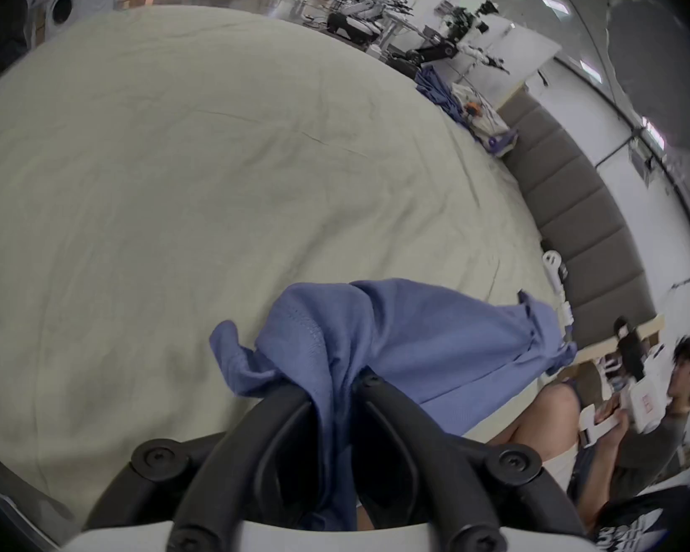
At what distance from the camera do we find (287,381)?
8.8 cm

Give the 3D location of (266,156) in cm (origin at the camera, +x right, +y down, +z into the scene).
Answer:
(-7.6, -11.6, 20.3)

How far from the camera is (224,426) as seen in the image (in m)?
0.11

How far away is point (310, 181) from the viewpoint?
218mm

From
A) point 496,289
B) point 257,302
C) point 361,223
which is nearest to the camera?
point 257,302

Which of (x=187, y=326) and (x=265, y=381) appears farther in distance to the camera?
(x=187, y=326)

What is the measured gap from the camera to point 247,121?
0.686ft

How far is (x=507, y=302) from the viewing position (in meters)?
0.34

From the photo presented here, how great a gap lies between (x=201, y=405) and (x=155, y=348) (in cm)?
4.3

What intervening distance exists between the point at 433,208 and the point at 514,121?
3.270 ft

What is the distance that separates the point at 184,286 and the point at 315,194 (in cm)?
14.0

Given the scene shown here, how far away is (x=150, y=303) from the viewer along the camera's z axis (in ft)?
0.38

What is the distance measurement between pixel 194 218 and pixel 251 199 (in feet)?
0.16

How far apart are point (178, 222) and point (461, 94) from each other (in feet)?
3.71

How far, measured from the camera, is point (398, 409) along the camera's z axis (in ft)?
0.24

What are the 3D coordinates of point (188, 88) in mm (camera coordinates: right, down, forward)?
(-192, -229, 187)

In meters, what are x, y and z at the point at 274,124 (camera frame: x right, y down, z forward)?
(-0.080, -0.172, 0.227)

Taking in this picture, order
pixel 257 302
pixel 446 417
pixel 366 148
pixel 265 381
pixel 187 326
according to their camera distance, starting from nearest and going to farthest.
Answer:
1. pixel 265 381
2. pixel 187 326
3. pixel 257 302
4. pixel 446 417
5. pixel 366 148

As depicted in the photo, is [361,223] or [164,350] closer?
[164,350]

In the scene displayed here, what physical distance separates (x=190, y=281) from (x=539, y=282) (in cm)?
71.6

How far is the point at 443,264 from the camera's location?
10.80 inches

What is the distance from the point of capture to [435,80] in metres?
0.71

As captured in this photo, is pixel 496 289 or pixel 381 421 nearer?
pixel 381 421
